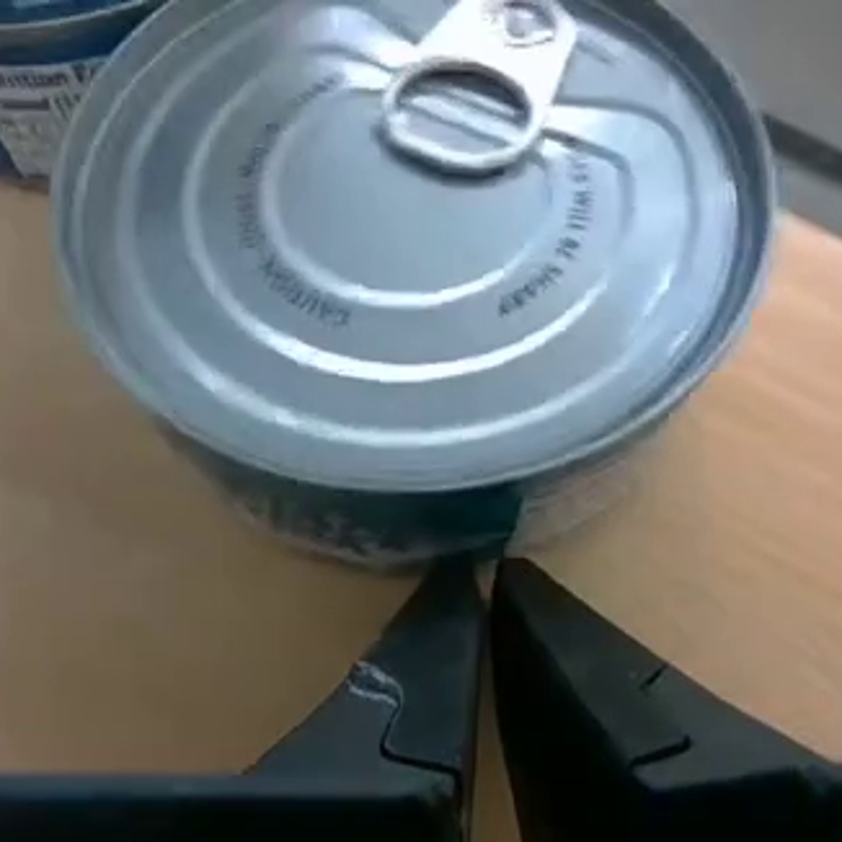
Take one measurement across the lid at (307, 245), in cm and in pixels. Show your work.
Real span ~ 8.0 cm
Opposite edges: (58, 245), (765, 245)
Apparent span = 765 - 58 = 707 px
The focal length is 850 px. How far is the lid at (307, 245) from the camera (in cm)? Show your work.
Distance from the camera = focal length * real span / apparent span = 850 * 8.0 / 707 = 9.6 cm
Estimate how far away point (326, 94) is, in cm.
10.1
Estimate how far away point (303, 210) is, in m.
0.096
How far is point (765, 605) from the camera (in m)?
0.110
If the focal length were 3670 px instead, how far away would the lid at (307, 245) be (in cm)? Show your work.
Distance from the camera = focal length * real span / apparent span = 3670 * 8.0 / 707 = 41.5 cm
